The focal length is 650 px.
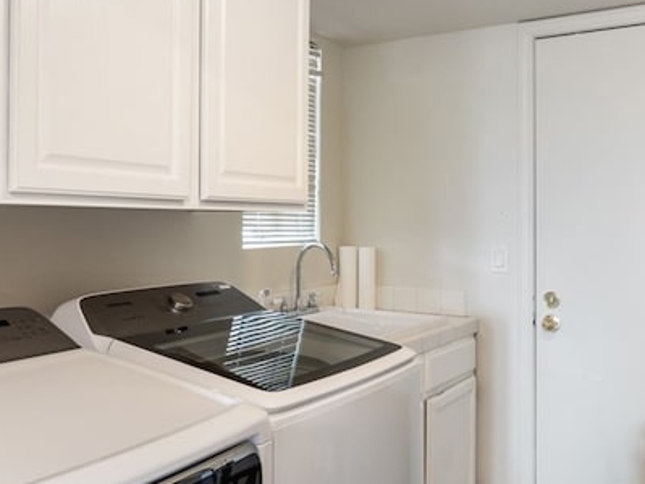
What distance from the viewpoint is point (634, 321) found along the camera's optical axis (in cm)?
260

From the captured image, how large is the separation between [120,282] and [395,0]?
1.44 m

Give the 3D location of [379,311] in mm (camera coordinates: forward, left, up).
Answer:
(2965, -249, -310)

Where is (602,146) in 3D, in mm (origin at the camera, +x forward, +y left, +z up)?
(2637, -1084, 374)

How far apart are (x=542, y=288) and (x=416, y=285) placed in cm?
54

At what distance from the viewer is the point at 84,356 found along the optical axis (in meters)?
1.41

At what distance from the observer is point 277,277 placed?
8.76ft

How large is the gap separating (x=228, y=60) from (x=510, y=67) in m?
1.52

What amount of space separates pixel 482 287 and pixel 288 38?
1480 millimetres

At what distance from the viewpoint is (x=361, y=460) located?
5.14 ft

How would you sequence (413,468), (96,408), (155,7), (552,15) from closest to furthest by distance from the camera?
(96,408)
(155,7)
(413,468)
(552,15)

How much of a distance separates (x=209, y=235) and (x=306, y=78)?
652 mm

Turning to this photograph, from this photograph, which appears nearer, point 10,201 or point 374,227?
point 10,201

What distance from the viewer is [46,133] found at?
1236mm

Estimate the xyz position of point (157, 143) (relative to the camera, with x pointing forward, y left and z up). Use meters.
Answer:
(1.50, 0.39, 0.23)

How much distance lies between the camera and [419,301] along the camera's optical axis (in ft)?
9.87

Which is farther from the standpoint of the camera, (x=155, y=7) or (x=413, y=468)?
(x=413, y=468)

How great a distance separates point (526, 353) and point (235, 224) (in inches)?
52.4

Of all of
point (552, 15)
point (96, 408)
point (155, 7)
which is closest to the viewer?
point (96, 408)

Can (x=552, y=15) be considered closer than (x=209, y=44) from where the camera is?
No

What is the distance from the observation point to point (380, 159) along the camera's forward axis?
122 inches

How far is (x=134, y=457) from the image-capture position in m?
0.99

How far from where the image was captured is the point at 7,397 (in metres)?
1.12
